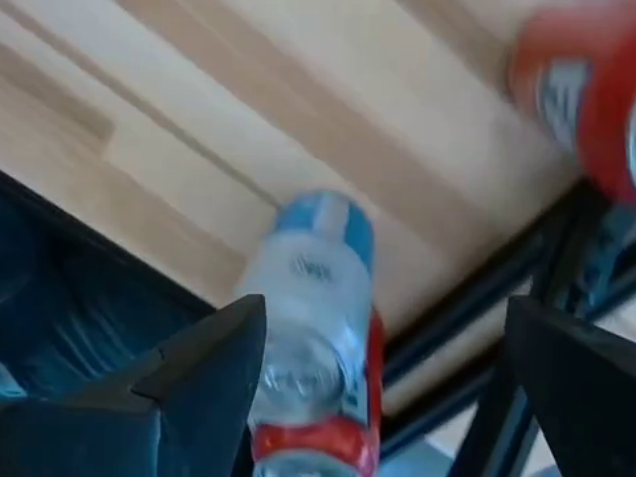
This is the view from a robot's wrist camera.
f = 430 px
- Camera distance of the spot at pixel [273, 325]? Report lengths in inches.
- 6.6 inches
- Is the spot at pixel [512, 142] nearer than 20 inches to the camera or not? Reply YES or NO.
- YES
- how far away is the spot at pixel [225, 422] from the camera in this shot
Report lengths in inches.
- 3.2 inches
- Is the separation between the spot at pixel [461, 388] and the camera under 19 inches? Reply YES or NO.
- YES
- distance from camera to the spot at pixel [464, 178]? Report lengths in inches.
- 9.5 inches
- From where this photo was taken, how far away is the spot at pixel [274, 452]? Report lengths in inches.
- 8.1 inches
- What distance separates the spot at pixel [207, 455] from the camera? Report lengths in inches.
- 2.9 inches
